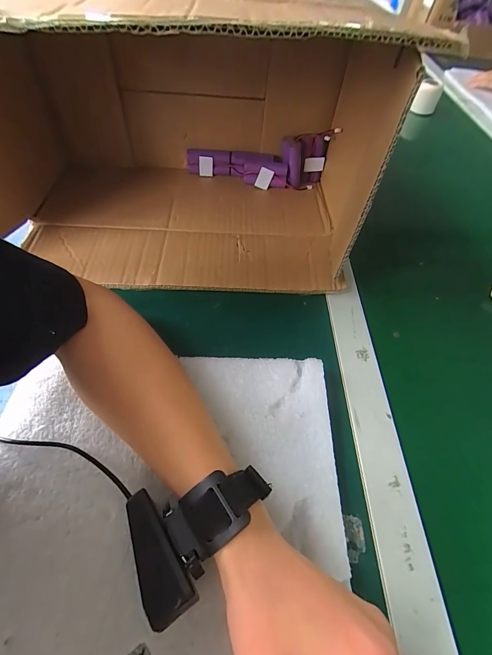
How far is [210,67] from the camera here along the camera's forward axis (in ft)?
1.198

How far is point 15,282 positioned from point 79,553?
0.192 m

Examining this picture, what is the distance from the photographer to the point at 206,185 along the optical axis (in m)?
0.498

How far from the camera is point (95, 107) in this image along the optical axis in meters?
0.423

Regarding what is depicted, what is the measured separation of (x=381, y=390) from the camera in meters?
0.313

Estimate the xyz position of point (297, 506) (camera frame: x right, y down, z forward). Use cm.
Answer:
(3.9, 13.6, 24.0)

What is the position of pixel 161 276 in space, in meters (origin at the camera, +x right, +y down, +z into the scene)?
(-0.099, -0.060, 0.371)

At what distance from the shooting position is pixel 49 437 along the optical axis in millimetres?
260

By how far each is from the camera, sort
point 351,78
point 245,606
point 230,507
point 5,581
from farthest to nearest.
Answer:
point 351,78 > point 5,581 > point 230,507 > point 245,606

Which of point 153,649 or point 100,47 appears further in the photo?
point 100,47

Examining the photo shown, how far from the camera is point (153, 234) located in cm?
42.3

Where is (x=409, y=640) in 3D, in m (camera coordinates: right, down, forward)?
(0.107, 0.204, 0.207)

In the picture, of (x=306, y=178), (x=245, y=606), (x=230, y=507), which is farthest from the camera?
(x=306, y=178)

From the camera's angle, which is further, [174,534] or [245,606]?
[174,534]

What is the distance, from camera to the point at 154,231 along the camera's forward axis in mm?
426

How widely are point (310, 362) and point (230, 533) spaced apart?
167mm

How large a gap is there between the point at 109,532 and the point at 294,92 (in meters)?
0.551

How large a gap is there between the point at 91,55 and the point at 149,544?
0.448 m

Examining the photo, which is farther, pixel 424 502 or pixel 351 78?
pixel 424 502

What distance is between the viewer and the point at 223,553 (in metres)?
0.176

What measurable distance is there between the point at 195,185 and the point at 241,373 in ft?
1.106

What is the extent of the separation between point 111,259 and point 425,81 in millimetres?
797

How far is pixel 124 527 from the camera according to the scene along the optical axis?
0.738ft
